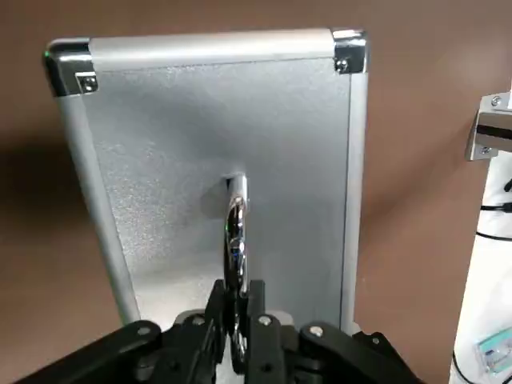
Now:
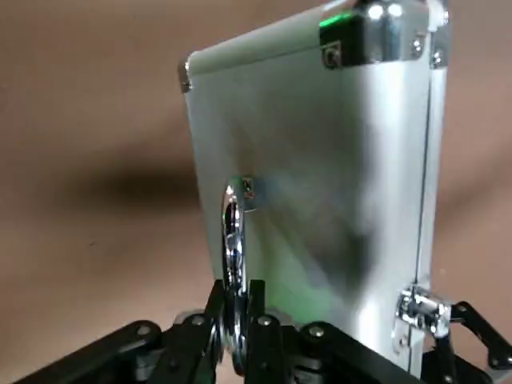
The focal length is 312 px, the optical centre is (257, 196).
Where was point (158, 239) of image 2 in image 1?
[40, 260]
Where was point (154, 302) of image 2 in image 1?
[41, 332]
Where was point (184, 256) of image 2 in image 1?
[76, 278]
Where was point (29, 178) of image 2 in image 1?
out of view
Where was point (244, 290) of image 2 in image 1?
moved
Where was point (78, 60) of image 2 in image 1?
out of view
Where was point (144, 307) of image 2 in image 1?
[28, 339]
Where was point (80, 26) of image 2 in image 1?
out of view
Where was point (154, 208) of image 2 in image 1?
[31, 224]
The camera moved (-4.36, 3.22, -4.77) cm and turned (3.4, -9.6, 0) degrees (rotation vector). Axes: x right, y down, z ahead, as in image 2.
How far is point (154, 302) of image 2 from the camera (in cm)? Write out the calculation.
In image 1: (41, 332)
Lens distortion: small
Corrected for the turn = (41, 332) rotated by (-3.4, 9.6, 0) degrees = (106, 341)
Parallax in x = 106 - 154 = -48 px
Pixels from centre = 106 - 257 = -151 px
Depth = (focal length * move right - pixels from centre * move ahead) / parallax = (312 * (-4.36) - (-151) * (-4.77)) / (-48) = (-1360.32 - 720.27) / (-48) = -2080.59 / (-48) = 43.3 cm
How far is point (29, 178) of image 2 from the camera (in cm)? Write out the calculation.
In image 1: out of view, so can't triangulate
Depth by eye ≈ 36.5 cm
